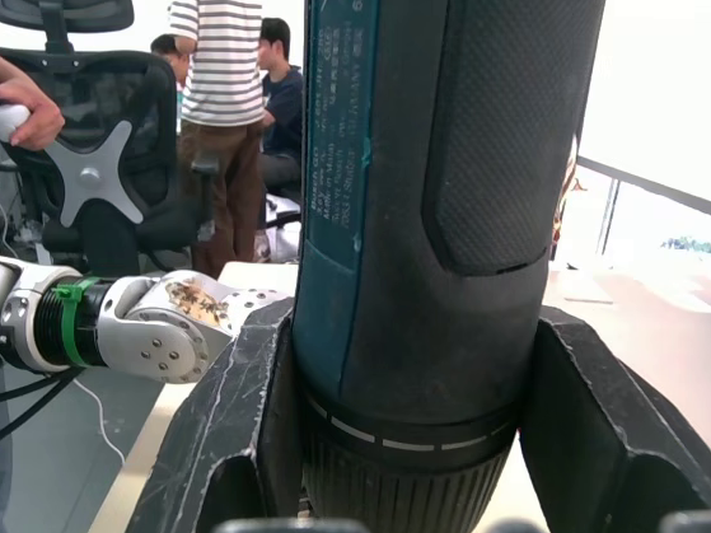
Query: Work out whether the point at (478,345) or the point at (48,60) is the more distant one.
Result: Farther: the point at (48,60)
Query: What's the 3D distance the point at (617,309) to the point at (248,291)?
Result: They're about 45.7 cm apart.
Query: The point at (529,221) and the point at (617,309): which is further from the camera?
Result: The more distant is the point at (617,309).
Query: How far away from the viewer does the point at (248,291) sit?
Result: I'd say 32.3 cm.
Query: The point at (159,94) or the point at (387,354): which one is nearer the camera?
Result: The point at (387,354), I think.
